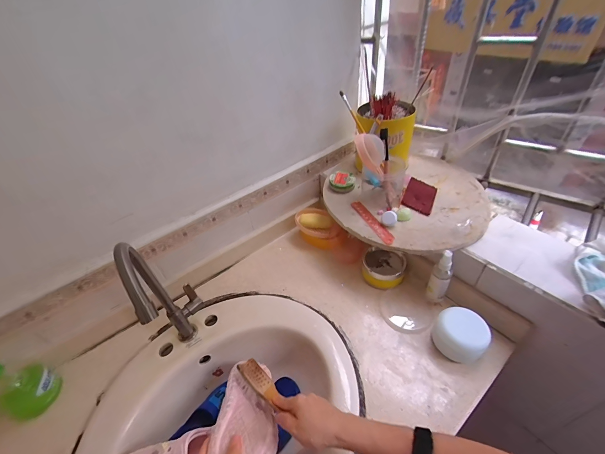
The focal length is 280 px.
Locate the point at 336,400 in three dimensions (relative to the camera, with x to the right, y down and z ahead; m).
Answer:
(0.061, 0.313, 0.508)

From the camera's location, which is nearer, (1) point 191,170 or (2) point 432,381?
(2) point 432,381

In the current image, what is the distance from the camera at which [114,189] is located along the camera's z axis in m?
0.577

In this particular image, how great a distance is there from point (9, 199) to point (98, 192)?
129mm

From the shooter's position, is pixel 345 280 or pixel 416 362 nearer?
pixel 416 362

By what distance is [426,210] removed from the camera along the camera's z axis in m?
0.644

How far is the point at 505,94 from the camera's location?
0.777m

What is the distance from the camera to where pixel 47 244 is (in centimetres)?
53.2

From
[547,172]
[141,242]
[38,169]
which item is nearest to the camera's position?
[38,169]

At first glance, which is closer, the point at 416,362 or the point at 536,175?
the point at 416,362

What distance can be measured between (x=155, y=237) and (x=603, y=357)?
85.8 cm

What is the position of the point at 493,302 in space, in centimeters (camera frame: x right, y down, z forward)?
(37.8, 15.1, 55.6)

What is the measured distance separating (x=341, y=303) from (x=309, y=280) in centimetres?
10.1

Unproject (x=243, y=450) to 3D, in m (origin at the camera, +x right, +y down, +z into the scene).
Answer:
(-0.089, 0.334, 0.420)

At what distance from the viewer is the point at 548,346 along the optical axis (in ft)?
1.679

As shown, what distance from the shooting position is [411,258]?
0.660m

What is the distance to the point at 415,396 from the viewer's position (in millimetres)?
499

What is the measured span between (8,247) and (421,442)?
0.717 m

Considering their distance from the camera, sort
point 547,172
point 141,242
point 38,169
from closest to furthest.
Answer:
1. point 38,169
2. point 141,242
3. point 547,172

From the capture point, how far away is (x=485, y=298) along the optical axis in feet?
1.859

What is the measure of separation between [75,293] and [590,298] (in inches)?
36.58

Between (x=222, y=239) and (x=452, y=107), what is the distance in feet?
2.335

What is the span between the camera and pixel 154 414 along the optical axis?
524mm
